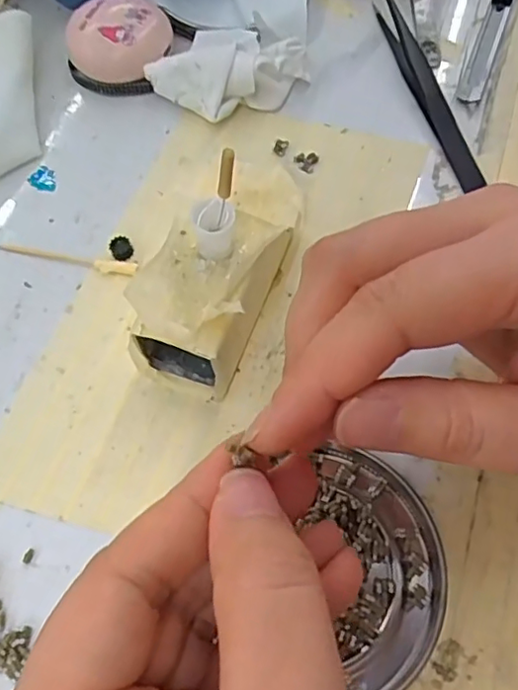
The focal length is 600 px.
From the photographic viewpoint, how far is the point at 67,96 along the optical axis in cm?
29.1

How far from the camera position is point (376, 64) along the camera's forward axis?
29.3 centimetres

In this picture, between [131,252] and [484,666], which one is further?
[131,252]

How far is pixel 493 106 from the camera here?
276 mm

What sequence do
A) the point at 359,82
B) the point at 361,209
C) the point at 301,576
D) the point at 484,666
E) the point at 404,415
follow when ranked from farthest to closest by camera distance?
the point at 359,82 > the point at 361,209 > the point at 484,666 > the point at 404,415 > the point at 301,576

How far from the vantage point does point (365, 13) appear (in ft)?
1.015

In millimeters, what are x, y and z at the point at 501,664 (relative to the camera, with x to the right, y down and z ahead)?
(70, 92, 172)

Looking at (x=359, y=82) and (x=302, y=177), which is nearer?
(x=302, y=177)

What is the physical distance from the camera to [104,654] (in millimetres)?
110

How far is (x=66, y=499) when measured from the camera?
0.199 meters

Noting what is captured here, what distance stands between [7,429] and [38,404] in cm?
1.3

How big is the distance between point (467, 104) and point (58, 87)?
0.629 ft

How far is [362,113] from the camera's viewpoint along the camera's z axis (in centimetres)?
27.8

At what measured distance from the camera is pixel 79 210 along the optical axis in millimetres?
257

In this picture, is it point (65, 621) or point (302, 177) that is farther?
point (302, 177)

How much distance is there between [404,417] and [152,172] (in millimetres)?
179

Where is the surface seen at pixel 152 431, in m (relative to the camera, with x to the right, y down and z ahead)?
(-0.037, 0.030, 0.210)

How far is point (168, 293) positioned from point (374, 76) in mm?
168

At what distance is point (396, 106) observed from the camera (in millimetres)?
280

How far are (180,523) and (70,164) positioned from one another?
0.645ft

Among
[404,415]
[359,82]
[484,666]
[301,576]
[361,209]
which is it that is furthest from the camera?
[359,82]

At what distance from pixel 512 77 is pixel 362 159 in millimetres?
85

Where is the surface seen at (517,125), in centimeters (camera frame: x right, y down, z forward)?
(11.4, -9.7, 26.8)
